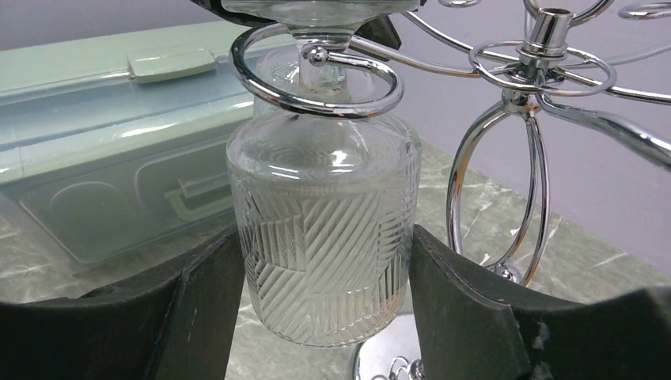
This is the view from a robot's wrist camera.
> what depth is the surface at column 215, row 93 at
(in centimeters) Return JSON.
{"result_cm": 42.2}
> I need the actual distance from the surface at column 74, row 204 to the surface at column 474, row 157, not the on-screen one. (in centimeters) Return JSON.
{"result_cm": 59.1}
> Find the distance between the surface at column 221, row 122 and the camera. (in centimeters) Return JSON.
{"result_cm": 39.9}
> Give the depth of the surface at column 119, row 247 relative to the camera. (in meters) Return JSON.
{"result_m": 0.430}
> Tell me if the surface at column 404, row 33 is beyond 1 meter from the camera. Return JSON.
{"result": false}
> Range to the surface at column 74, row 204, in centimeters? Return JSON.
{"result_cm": 35.1}
